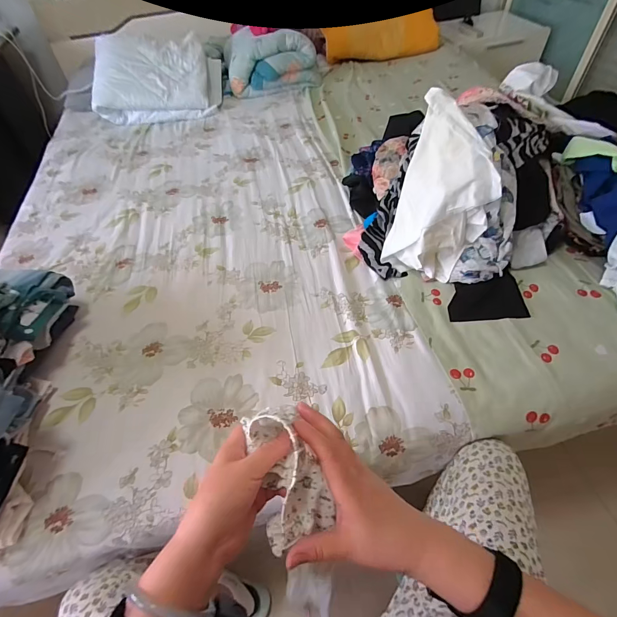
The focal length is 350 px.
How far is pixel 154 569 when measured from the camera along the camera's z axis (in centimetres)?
27.1

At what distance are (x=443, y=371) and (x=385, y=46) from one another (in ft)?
5.51

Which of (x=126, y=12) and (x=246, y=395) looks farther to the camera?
(x=126, y=12)

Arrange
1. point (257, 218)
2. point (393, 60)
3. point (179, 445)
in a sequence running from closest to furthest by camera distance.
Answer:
point (179, 445) < point (257, 218) < point (393, 60)

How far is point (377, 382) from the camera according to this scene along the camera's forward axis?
636 mm

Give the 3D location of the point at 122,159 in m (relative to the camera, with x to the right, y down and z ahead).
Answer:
(-0.672, -0.538, 1.252)

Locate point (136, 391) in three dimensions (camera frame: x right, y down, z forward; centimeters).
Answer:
(-32.4, 15.7, 65.6)

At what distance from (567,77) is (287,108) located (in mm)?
1558

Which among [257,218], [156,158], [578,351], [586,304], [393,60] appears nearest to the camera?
[578,351]

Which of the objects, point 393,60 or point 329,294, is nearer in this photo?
point 329,294

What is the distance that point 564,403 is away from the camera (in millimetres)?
611

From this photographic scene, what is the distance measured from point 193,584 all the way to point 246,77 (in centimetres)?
166.3

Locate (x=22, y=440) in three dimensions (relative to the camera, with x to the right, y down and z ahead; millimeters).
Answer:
(-490, 227, 595)

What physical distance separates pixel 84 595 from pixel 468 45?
2437 mm

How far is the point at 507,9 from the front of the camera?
206.6cm

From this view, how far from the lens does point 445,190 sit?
0.70 meters

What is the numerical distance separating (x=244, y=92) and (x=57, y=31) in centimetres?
104.5

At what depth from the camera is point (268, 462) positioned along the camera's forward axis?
0.32 meters

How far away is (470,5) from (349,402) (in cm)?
253.4

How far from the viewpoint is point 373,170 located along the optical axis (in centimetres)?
88.3

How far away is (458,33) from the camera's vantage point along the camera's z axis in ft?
6.03

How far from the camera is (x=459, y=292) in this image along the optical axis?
2.471 ft

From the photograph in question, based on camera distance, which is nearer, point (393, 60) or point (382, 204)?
point (382, 204)
